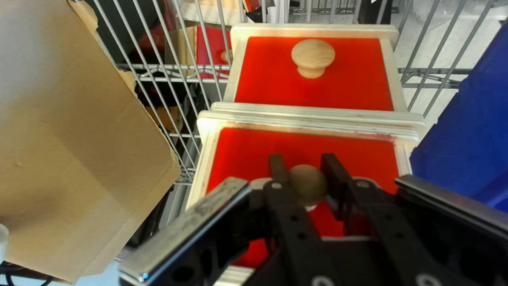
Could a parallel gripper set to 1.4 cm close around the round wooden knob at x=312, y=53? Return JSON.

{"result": false}

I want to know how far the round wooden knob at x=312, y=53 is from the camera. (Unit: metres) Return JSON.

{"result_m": 0.222}

